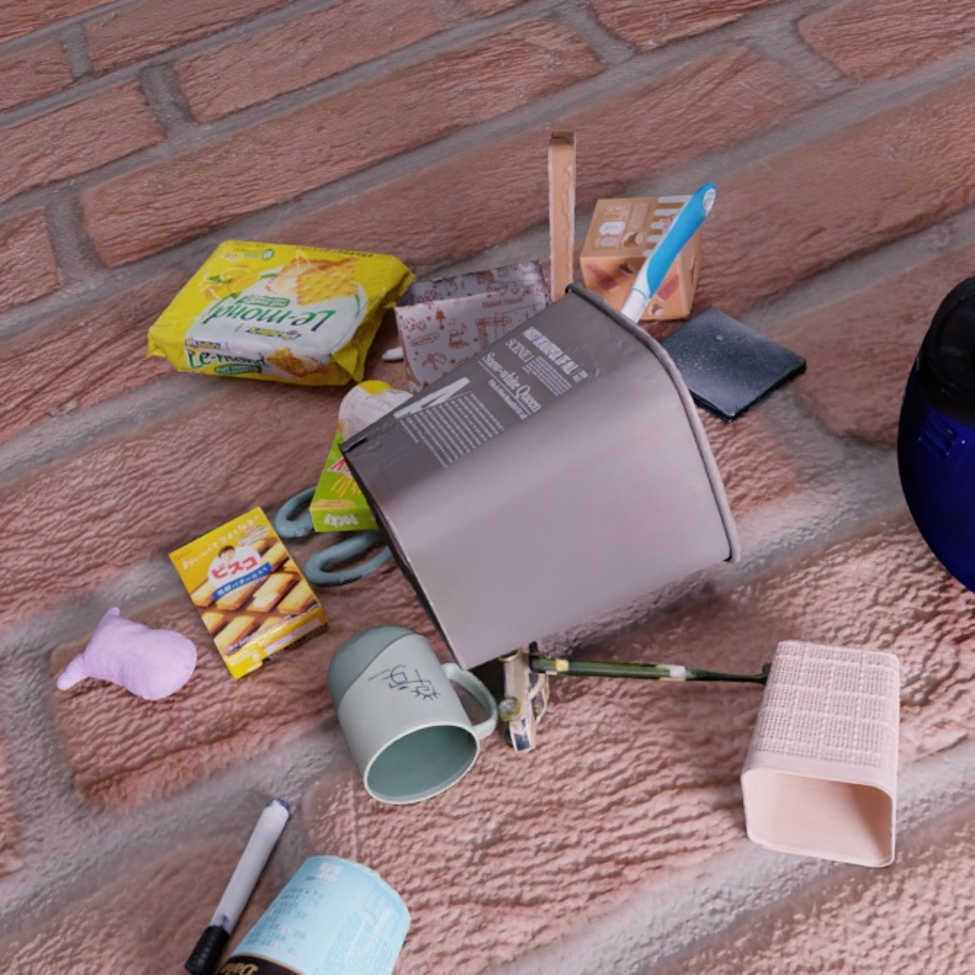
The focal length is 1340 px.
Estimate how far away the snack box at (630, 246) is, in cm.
125.5
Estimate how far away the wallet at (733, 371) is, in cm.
117.7
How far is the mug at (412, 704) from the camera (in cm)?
95.2
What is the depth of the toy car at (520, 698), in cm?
95.8
